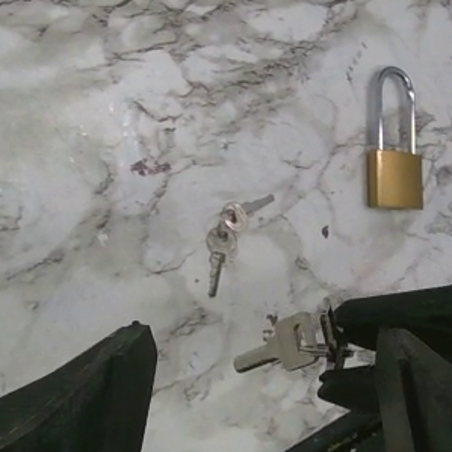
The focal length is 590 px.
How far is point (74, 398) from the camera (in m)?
0.10
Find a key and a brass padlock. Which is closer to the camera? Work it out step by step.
Key: at (291, 345), depth: about 18.1 cm
Brass padlock: at (395, 171), depth: about 47.0 cm
Comparison: 18.1 < 47.0
Closer to the camera: key
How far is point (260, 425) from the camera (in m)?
0.40
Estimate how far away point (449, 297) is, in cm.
17.2
